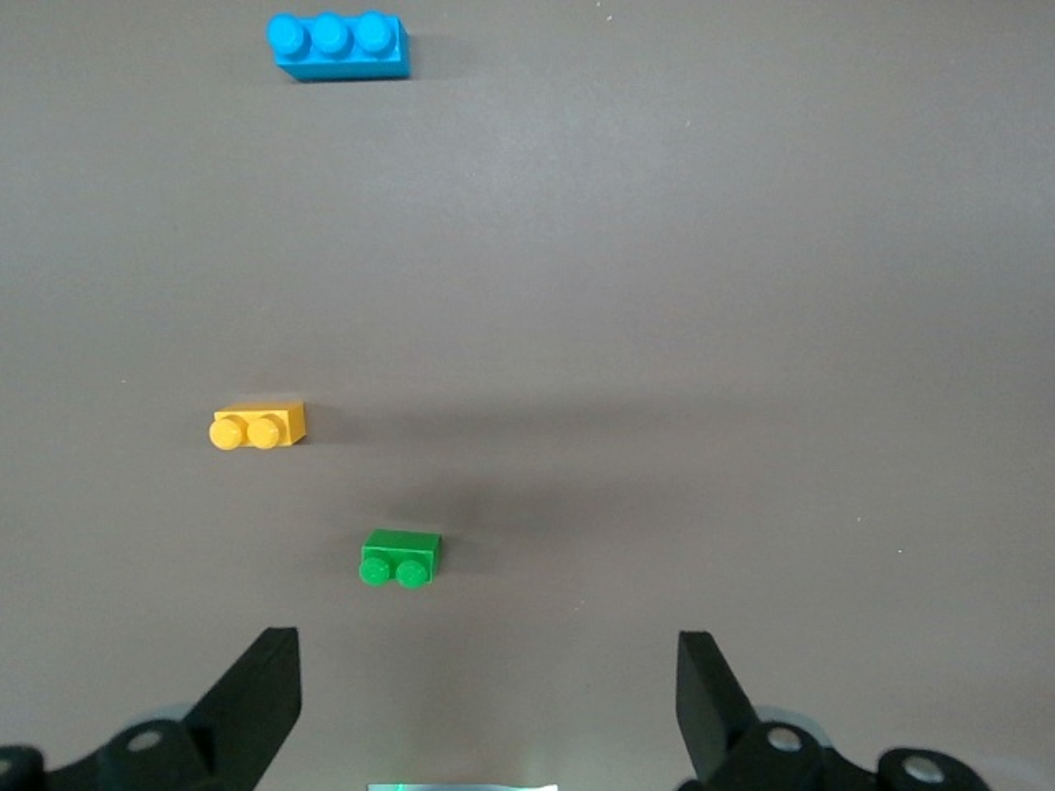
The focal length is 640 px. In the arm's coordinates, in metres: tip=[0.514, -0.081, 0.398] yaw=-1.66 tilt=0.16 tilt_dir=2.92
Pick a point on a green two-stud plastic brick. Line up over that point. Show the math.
Green two-stud plastic brick: at (401, 556)
Spot straight below the gripper: (529, 360)
Error right in the picture ≈ -0.114 m
Error up in the picture ≈ -0.162 m
Picture right, in the arm's axes = (cos(yaw), sin(yaw)) = (cos(-1.66), sin(-1.66)) = (-0.089, -0.996)
Picture up, in the arm's axes = (-sin(yaw), cos(yaw)) = (0.996, -0.089)
Move = error right × picture right + error up × picture up = -0.114 × (-0.089, -0.996) + (-0.162) × (0.996, -0.089) = (-0.151, 0.128) m
New position = tip + move = (0.514, -0.081) + (-0.151, 0.128) = (0.363, 0.047) m
Distance to move = √((-0.151)² + 0.128²) = 0.198 m
Lined up before moving (within 0.02 m)? 0.198 ≥ 0.02, so no
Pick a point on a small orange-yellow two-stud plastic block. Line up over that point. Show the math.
Small orange-yellow two-stud plastic block: at (266, 427)
Spot straight below the gripper: (529, 360)
Error right in the picture ≈ -0.215 m
Error up in the picture ≈ -0.041 m
Picture right, in the arm's axes = (cos(yaw), sin(yaw)) = (cos(-1.66), sin(-1.66)) = (-0.089, -0.996)
Picture up, in the arm's axes = (-sin(yaw), cos(yaw)) = (0.996, -0.089)
Move = error right × picture right + error up × picture up = -0.215 × (-0.089, -0.996) + (-0.041) × (0.996, -0.089) = (-0.022, 0.218) m
New position = tip + move = (0.514, -0.081) + (-0.022, 0.218) = (0.492, 0.137) m
Distance to move = √((-0.022)² + 0.218²) = 0.219 m
Lined up before moving (within 0.02 m)? 0.219 ≥ 0.02, so no
